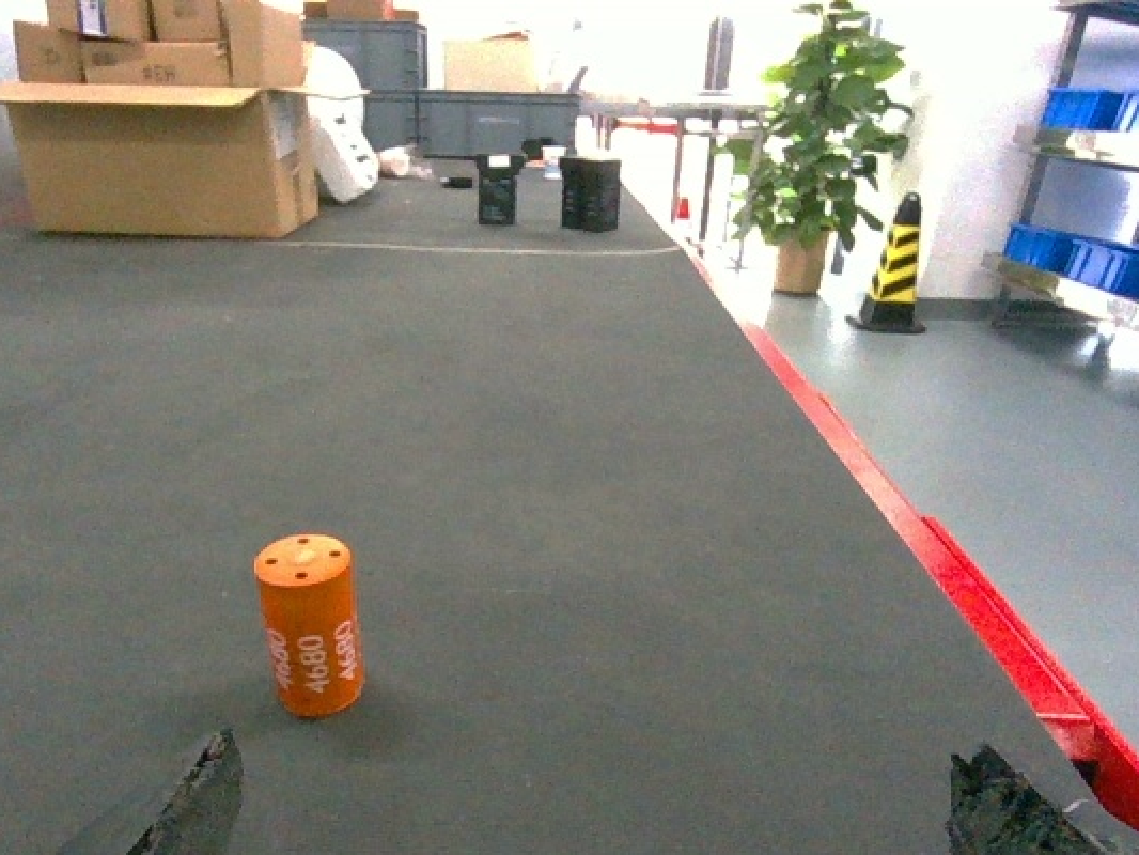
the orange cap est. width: 42mm
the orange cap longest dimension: 89mm
